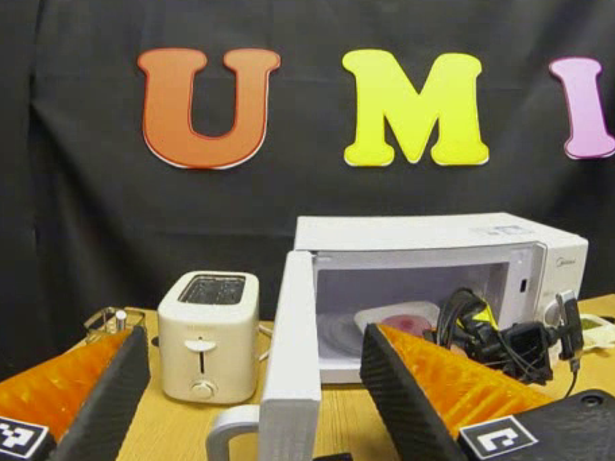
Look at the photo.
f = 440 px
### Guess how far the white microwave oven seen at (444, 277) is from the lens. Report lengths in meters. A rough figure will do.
0.57 m

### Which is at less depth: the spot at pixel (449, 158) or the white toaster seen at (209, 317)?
The white toaster seen at (209, 317)

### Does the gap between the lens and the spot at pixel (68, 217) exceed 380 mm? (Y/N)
Y

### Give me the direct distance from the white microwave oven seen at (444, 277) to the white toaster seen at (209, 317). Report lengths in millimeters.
309 mm

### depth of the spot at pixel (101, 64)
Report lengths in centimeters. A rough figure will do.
79 cm

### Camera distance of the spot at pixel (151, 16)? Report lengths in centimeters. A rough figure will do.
81 cm

